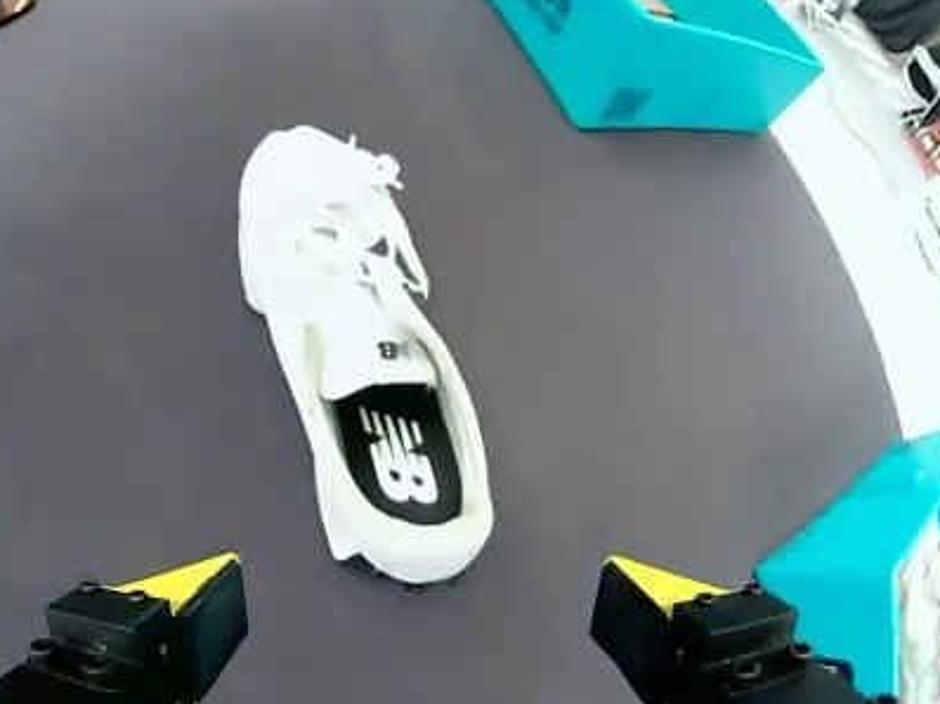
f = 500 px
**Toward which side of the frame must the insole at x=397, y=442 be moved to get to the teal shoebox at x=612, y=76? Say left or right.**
right

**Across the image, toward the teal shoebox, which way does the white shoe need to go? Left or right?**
right

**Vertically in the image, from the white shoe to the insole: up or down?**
down

